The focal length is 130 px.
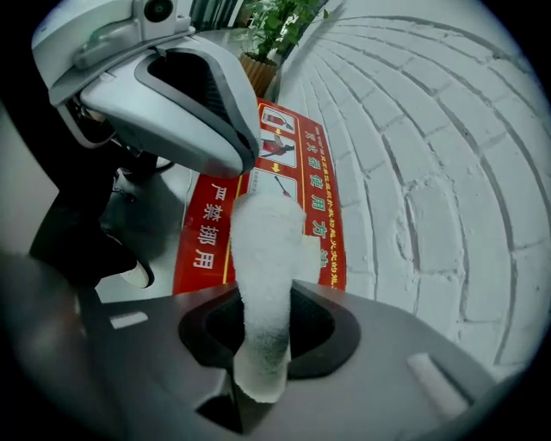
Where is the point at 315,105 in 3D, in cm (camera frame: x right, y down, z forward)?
(15.4, -42.0, 39.0)

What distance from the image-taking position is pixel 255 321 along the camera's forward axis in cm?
7.3

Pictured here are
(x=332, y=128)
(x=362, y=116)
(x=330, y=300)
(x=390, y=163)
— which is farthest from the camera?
(x=332, y=128)

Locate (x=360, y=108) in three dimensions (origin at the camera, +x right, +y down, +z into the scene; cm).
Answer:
(19.1, -24.2, 20.7)

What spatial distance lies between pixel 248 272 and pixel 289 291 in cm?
3.3

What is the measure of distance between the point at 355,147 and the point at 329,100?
0.25 m

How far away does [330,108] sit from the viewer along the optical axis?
0.31m

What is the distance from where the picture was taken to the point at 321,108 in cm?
35.0

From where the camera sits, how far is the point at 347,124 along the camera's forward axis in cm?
24.5

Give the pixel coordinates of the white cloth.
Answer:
(269,241)

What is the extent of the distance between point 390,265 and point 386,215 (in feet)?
0.23

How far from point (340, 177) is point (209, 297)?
294 mm

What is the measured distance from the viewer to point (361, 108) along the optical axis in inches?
8.05

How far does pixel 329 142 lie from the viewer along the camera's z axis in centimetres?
30.5

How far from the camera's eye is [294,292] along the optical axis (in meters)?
0.08

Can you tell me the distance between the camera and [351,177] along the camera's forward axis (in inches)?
8.95

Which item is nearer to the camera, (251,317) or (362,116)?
(251,317)

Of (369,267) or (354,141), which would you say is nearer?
(369,267)
